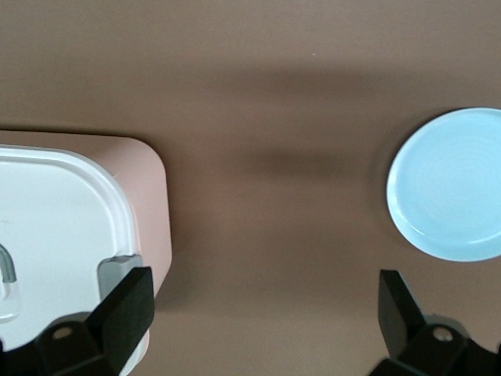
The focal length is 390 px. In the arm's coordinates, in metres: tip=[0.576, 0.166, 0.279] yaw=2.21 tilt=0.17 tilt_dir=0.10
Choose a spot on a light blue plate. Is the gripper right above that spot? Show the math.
Light blue plate: pixel (473, 184)
Going straight down, the gripper lands at: (305, 126)
Gap right in the picture ~ 0.193 m
Gap up in the picture ~ -0.067 m
Picture right, in the arm's axes = (cos(yaw), sin(yaw)) = (cos(2.21), sin(2.21)) = (-0.597, 0.803)
Picture up, in the arm's axes = (-sin(yaw), cos(yaw)) = (-0.803, -0.597)
Move = gap right * picture right + gap up * picture up = 0.193 * (-0.597, 0.803) + (-0.067) * (-0.803, -0.597) = (-0.061, 0.195) m
Target = tip + move = (0.576, 0.166) + (-0.061, 0.195) = (0.515, 0.361) m
Length of the move = sqrt((-0.061)**2 + 0.195**2) = 0.204 m
Lined up (within 0.02 m)? 0.204 >= 0.02, so no
